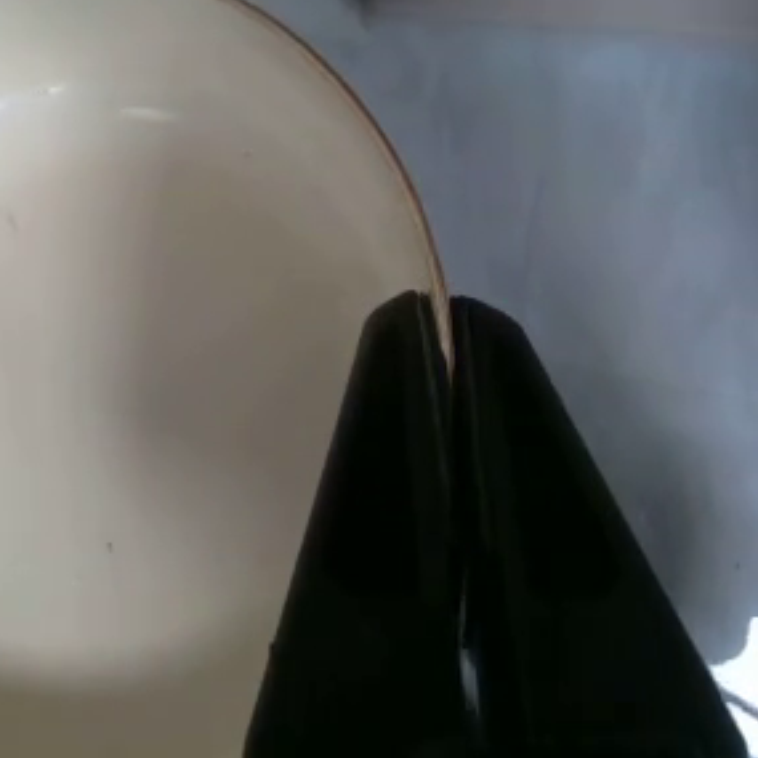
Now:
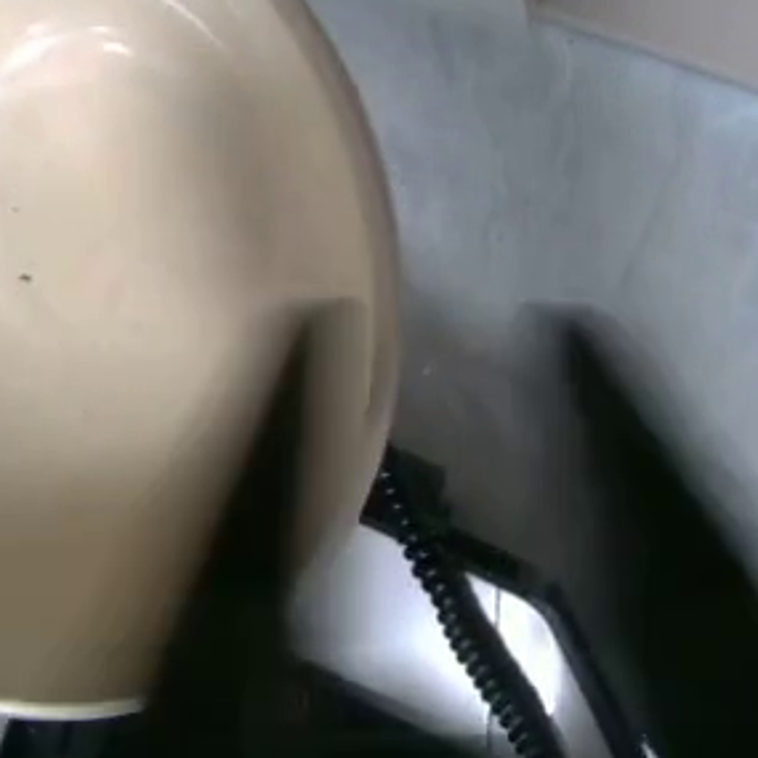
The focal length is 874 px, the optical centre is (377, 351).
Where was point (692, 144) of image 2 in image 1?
[560, 98]
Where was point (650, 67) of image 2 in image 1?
[505, 39]
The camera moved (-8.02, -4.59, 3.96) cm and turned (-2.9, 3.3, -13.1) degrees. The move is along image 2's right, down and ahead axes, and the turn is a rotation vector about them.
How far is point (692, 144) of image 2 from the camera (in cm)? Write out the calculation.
In image 1: (560, 98)
Lens distortion: small
Corrected for the turn = (560, 98) rotated by (2.9, -3.3, 13.1) degrees = (568, 96)
Parallax in x = 568 − 692 = -124 px
Pixels from centre = 568 − 377 = 191 px
Depth = (focal length × move right − pixels from centre × move ahead) ÷ parallax = (874 × (-8.02) − 191 × 3.96) ÷ (-124) = (-7009.48 − 756.36) ÷ (-124) = -7765.84 ÷ (-124) = 62.6 cm
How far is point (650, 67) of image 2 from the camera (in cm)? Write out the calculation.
In image 1: (505, 39)
Lens distortion: small
Corrected for the turn = (505, 39) rotated by (2.9, -3.3, 13.1) degrees = (529, 24)
Parallax in x = 529 − 650 = -121 px
Pixels from centre = 529 − 377 = 152 px
Depth = (focal length × move right − pixels from centre × move ahead) ÷ parallax = (874 × (-8.02) − 152 × 3.96) ÷ (-121) = (-7009.48 − 601.92) ÷ (-121) = -7611.4 ÷ (-121) = 62.9 cm
